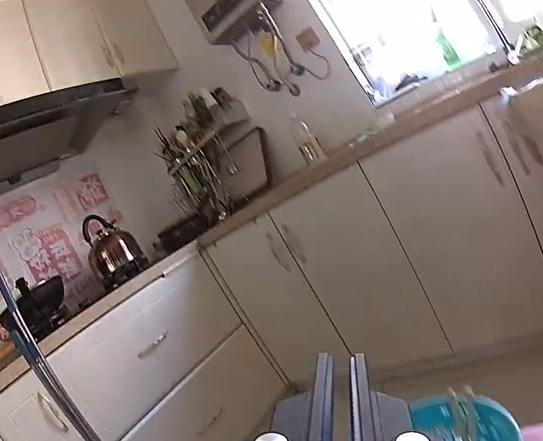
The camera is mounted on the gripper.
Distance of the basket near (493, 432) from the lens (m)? 0.20
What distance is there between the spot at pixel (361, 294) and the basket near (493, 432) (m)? 1.04
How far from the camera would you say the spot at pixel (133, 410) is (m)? 1.10
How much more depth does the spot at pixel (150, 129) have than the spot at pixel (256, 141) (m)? 0.33
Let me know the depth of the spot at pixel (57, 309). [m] 1.28
